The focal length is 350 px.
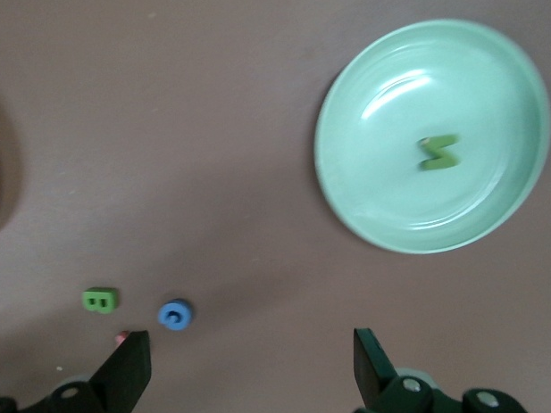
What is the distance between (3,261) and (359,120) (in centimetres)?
38.7

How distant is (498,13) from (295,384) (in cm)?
41.2

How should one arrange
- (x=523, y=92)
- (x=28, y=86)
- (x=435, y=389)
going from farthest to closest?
(x=28, y=86) > (x=523, y=92) > (x=435, y=389)

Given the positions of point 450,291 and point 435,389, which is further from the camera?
point 450,291

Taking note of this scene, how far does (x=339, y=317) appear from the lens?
0.36 meters

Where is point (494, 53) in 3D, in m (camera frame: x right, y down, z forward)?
(0.184, -0.129, 0.290)

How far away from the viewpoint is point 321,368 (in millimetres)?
374

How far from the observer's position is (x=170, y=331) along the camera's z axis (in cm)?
36.9

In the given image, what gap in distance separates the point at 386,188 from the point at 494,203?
10.0cm

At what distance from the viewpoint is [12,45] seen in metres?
0.31

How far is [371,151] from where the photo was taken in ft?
1.05

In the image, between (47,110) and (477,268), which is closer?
(47,110)

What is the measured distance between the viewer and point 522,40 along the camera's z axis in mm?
305

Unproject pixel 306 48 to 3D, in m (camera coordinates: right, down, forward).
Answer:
(0.028, -0.141, 0.309)

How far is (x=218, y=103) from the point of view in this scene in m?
0.32

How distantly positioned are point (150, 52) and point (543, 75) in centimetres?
35.5

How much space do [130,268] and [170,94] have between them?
0.588ft

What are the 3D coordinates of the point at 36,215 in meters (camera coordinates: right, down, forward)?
(-0.241, 0.009, 0.345)

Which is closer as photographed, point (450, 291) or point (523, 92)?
point (523, 92)

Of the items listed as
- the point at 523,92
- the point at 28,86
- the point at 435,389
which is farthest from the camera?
the point at 28,86

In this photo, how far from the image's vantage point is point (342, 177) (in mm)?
318

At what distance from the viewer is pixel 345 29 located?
305 millimetres

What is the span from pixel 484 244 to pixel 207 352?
1.013ft
